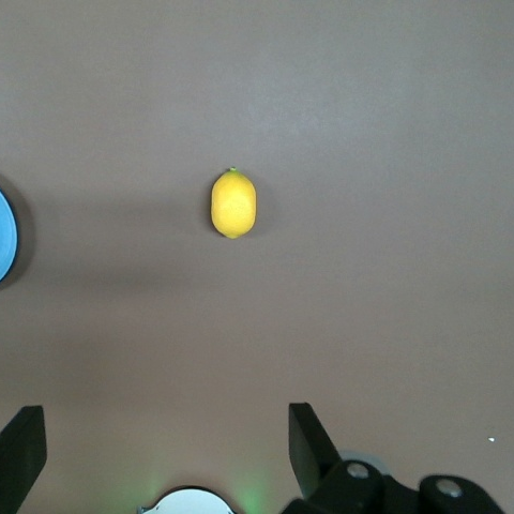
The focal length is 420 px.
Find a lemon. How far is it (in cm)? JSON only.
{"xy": [233, 197], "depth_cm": 51.9}
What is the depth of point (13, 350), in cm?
65.7
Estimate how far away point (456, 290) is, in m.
0.60
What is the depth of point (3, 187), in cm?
58.8
